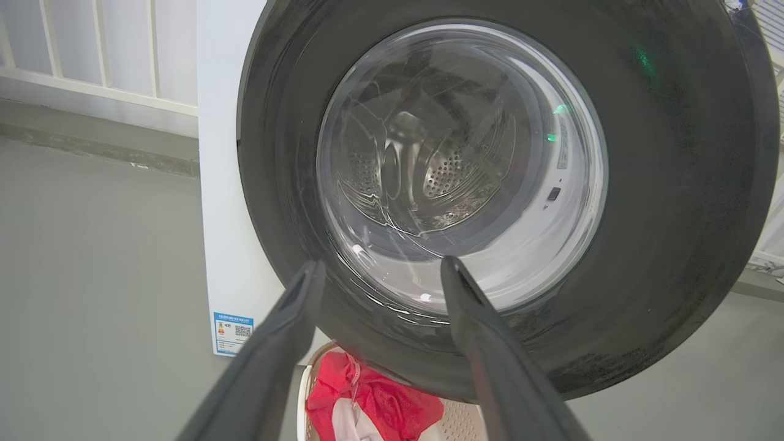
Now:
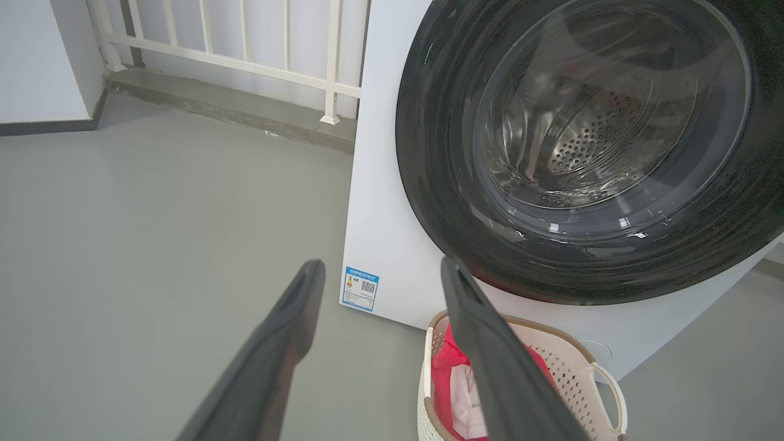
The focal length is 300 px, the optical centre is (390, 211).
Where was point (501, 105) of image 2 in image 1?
[369, 137]
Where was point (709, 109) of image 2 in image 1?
[544, 136]
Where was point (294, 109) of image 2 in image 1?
[171, 138]
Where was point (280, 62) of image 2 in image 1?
[148, 88]
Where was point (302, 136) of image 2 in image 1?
[182, 169]
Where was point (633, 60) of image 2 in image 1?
[477, 96]
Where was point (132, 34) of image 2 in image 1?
out of view
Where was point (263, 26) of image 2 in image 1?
[126, 47]
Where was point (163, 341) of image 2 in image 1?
out of view
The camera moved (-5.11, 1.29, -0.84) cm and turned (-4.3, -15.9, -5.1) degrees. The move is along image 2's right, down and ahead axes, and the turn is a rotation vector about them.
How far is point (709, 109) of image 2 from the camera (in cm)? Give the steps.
Match in image 1: (544, 136)
Lens distortion: too large to triangulate
Depth ~ 30.5 cm
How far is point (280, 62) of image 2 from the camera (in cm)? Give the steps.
Match in image 1: (148, 88)
Lens distortion: too large to triangulate
Depth ~ 105.9 cm
